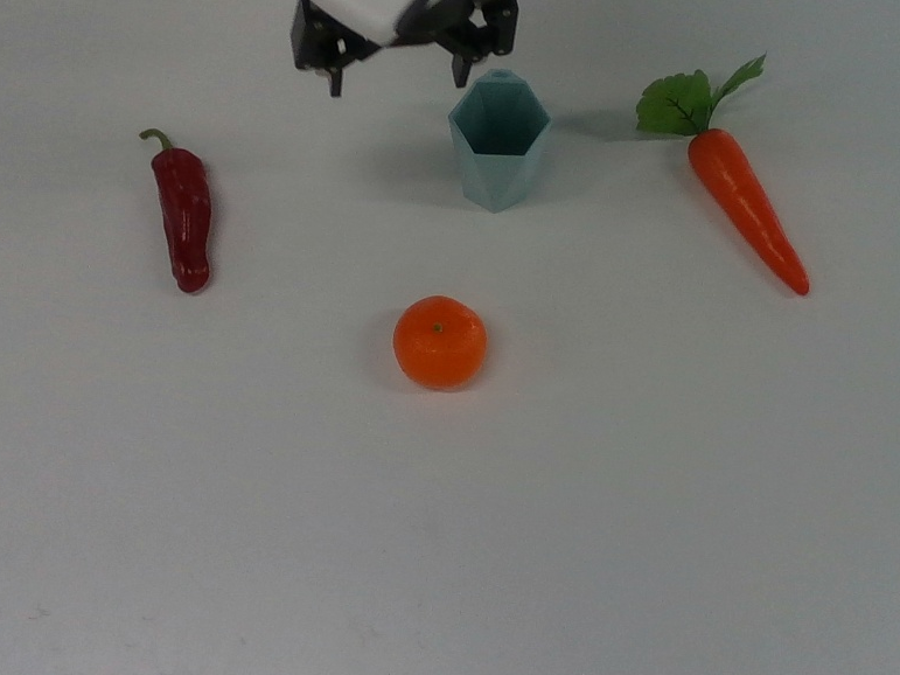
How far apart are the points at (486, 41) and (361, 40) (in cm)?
9.4
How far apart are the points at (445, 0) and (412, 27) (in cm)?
3.0
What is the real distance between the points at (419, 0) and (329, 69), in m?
0.153
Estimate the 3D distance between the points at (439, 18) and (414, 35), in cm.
6.0
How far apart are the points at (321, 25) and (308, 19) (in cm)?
1.1
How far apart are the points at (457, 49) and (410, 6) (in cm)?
14.1
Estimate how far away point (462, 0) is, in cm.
64.3
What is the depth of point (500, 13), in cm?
69.0
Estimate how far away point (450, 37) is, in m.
0.697
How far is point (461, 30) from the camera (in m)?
0.714
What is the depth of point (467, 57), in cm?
73.3
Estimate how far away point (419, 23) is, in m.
0.641
